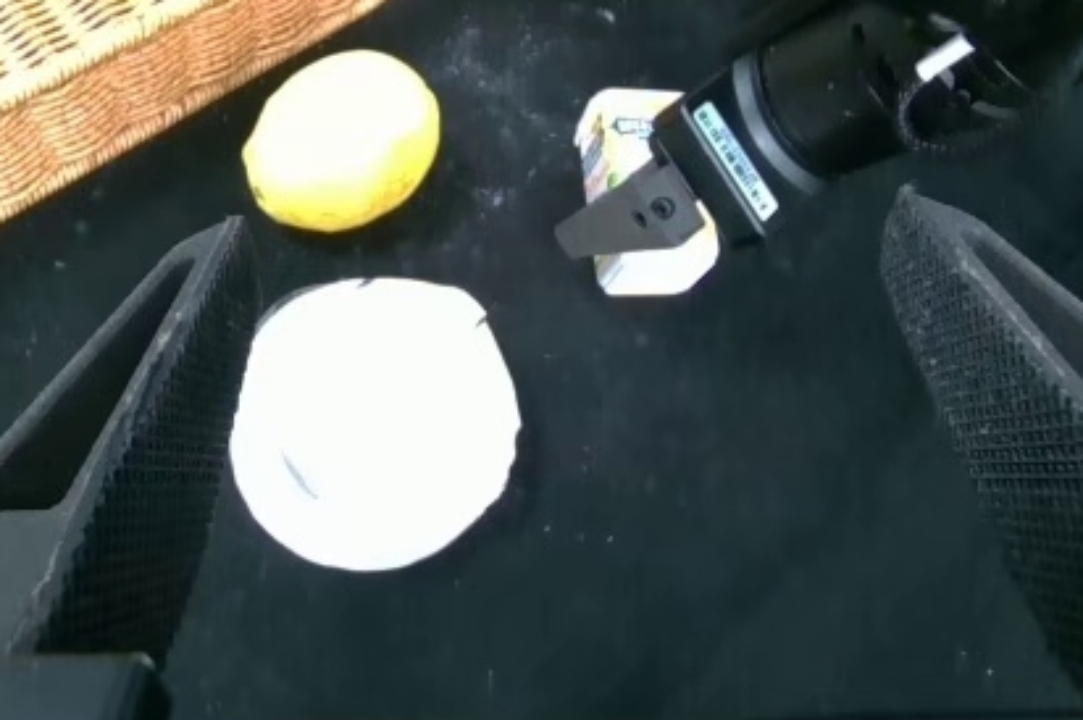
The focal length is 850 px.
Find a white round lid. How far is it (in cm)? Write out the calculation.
Position in the image: (377, 424)
Edges: (350, 571), (403, 279)
Span in pixels = √((403 - 350)² + (571 - 279)²) = 297 px
True span ≈ 10.6 cm
Distance = focal length · true span / span in pixels = 850 · 10.6 / 297 = 30.3 cm
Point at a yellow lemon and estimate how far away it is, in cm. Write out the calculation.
Position in the image: (343, 145)
Edges: (270, 217), (415, 72)
Span in pixels = √((415 - 270)² + (217 - 72)²) = 205 px
True span ≈ 8.0 cm
Distance = focal length · true span / span in pixels = 850 · 8.0 / 205 = 33.2 cm
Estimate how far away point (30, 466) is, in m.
0.080
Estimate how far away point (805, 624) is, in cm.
32.4
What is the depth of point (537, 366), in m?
0.348
